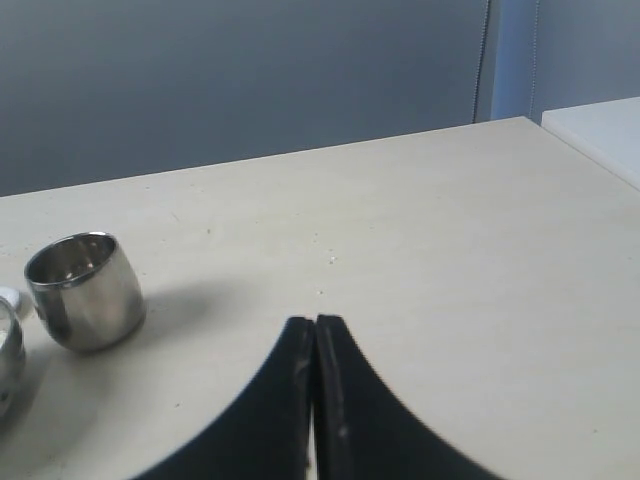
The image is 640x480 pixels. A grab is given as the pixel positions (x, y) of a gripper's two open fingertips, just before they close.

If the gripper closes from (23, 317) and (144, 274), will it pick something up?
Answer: Yes

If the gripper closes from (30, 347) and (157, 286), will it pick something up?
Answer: No

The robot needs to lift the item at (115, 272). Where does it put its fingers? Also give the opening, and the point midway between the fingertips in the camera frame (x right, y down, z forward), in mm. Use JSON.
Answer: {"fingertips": [[21, 313], [141, 262]], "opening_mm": 90, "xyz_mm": [-182, 52, 386]}

